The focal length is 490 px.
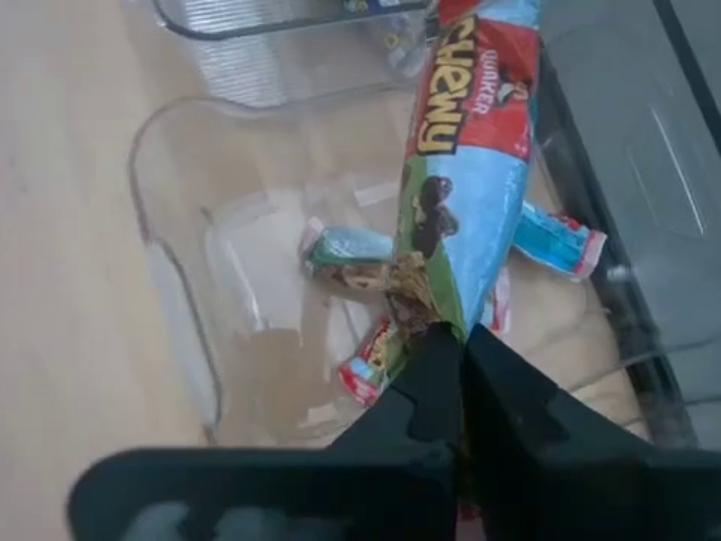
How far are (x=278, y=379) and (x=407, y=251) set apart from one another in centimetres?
19.9

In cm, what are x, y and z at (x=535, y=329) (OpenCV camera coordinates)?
(11.7, 4.0, 31.7)

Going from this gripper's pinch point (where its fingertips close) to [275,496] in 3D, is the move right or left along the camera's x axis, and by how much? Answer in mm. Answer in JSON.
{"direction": "left", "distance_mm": 26}

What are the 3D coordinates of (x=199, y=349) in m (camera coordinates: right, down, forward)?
(-0.089, 0.044, 0.279)

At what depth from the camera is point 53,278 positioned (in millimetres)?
271

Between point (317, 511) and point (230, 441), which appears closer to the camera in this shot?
point (317, 511)

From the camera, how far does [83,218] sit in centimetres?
27.9

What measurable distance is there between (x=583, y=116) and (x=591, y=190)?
5.3 cm

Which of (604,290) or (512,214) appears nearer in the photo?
(512,214)

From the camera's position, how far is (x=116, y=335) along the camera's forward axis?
0.272 m

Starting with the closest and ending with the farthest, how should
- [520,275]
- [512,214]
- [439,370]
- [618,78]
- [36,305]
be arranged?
[439,370] → [512,214] → [36,305] → [520,275] → [618,78]

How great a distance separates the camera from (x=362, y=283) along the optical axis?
10.77 inches

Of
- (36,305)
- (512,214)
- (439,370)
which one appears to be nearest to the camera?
(439,370)

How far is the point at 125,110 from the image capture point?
0.292 meters

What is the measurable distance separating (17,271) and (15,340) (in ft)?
0.117

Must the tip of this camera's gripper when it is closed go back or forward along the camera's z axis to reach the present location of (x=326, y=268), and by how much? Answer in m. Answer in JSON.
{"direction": "forward", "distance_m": 0.170}

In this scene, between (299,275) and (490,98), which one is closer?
(490,98)

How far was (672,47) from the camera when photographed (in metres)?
0.372

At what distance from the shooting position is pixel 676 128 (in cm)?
35.5

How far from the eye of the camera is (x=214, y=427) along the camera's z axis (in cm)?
27.3

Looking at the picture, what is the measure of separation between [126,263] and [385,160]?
16.4cm

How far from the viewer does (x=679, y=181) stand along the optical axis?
0.346m

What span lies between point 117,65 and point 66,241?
0.107 meters

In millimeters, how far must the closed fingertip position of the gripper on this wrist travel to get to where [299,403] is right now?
193

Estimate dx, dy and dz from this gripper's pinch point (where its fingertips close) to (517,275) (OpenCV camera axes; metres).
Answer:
(0.086, -0.015, 0.213)

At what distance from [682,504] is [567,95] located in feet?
1.166

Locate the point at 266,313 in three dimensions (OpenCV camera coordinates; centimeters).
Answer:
(-5.3, 2.5, 28.8)
